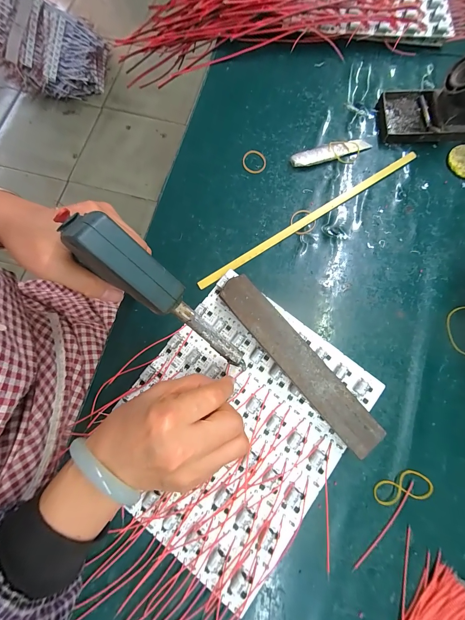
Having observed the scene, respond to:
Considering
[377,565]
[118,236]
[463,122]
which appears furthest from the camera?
[463,122]

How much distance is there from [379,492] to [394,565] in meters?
0.060

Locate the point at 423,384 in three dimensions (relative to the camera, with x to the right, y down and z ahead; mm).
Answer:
(199, 76, 268)

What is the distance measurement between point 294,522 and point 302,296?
214 mm

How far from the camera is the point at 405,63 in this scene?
13.15 inches

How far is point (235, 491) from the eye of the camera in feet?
0.854

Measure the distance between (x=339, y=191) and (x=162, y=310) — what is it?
0.844 feet

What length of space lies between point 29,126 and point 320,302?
167.9cm

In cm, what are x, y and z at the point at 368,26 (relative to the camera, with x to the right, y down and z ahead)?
(18.8, -39.1, 32.6)

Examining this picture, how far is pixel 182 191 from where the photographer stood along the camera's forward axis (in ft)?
1.062

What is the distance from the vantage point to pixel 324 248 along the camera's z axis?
0.299 metres

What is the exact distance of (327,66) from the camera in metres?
0.343

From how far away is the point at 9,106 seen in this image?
4.226ft

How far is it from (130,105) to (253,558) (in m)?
1.656

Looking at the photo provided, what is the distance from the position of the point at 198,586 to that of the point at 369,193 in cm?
43.6

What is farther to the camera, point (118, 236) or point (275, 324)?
point (275, 324)

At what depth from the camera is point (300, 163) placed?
1.024ft

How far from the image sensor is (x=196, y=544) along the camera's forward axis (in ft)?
0.854

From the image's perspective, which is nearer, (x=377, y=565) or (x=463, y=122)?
(x=377, y=565)

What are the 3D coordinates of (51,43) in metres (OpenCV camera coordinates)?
(-0.759, -1.137, 1.105)

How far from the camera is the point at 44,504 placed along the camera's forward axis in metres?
0.212

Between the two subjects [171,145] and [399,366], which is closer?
[399,366]

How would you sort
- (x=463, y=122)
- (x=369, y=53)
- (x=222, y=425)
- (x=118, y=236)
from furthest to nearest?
(x=369, y=53) > (x=463, y=122) > (x=222, y=425) > (x=118, y=236)
